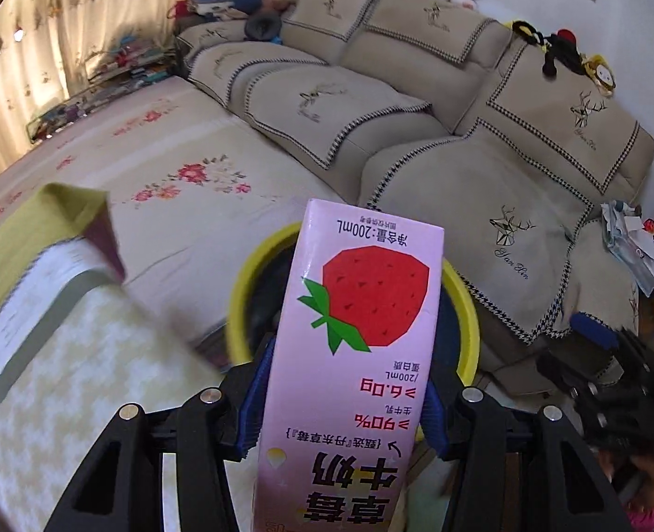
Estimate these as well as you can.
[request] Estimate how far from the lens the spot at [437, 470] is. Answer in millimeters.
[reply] 665 mm
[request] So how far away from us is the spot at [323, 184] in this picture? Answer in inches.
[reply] 40.8 in
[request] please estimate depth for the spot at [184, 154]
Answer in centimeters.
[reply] 106.4 cm
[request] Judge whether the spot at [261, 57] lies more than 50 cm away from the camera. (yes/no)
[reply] yes
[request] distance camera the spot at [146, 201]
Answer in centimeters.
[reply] 89.0 cm
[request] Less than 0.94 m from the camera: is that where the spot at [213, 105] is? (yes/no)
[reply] no
